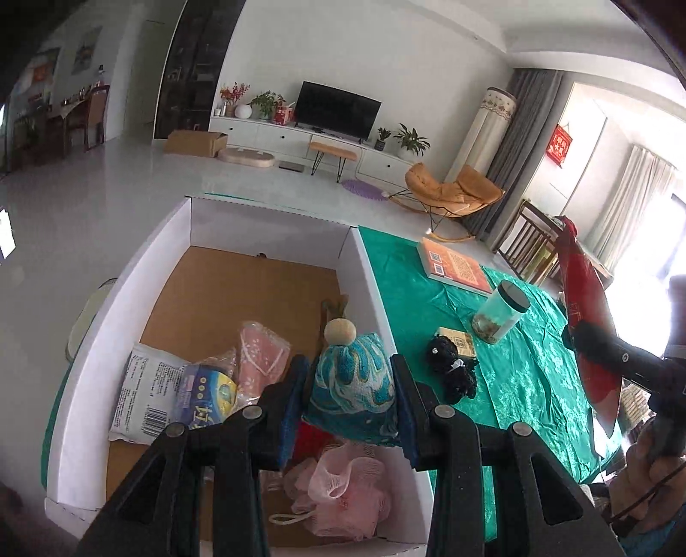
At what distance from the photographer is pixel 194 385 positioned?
207mm

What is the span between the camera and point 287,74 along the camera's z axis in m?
1.998

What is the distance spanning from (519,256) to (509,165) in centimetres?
98.2

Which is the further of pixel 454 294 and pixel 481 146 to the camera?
pixel 481 146

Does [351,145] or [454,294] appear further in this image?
[351,145]

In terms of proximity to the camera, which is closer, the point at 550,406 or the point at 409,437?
the point at 409,437

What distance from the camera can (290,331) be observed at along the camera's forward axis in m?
0.362

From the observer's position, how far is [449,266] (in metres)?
0.638

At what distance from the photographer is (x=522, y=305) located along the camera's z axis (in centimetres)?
43.0

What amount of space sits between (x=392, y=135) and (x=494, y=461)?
10.093 ft

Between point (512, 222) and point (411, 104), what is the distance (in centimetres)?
166.0

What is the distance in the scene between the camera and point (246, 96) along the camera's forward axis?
210.8 centimetres

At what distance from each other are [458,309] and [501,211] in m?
2.492

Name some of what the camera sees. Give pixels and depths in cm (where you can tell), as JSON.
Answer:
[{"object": "pink towel", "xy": [259, 359], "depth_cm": 28.1}, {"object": "pink mesh sponge", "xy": [344, 489]}, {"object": "white cardboard box", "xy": [368, 273], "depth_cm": 36.1}, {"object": "blue patterned pouch", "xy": [354, 385], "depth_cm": 9.1}]

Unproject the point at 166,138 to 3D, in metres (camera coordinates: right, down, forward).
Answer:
(-2.110, -1.834, 2.152)

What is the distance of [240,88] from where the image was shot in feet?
6.628

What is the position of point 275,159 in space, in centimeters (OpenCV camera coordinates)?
(-71.7, -135.6, 233.5)

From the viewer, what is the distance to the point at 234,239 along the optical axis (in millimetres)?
424
